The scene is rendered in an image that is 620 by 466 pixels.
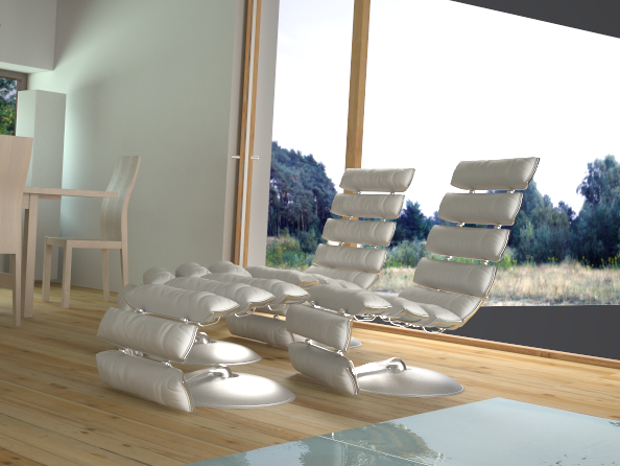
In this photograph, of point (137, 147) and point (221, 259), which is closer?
point (221, 259)

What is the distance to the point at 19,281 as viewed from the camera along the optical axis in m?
4.94

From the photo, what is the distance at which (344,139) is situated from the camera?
22511 millimetres

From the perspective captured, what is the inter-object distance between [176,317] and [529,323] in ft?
8.03

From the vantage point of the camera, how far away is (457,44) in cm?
535

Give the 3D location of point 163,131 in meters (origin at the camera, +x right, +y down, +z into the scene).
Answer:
(-1.09, -0.75, 6.81)

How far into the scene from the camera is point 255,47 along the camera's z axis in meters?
5.52

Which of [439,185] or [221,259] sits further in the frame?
[221,259]

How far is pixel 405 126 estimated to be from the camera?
5580 mm

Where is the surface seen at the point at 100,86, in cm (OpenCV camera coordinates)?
(-167, -117, 733)

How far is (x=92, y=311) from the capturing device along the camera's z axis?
576cm

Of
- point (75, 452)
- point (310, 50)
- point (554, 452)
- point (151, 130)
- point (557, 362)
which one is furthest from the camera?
point (310, 50)

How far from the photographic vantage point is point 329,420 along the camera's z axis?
3113 millimetres

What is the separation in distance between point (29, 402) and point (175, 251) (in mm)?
3632

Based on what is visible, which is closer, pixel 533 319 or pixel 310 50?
pixel 533 319

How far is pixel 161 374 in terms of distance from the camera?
10.1ft

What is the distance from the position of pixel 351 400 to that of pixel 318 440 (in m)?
0.66

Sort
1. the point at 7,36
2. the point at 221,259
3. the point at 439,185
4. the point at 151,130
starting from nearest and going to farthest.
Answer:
1. the point at 439,185
2. the point at 221,259
3. the point at 151,130
4. the point at 7,36

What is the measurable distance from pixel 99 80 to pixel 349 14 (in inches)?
623

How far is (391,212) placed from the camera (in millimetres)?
5015

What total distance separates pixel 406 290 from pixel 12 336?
6.44 ft

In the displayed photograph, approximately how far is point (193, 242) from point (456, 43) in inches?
93.2

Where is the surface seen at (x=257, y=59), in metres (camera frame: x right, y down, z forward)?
(-0.37, -1.22, 6.46)
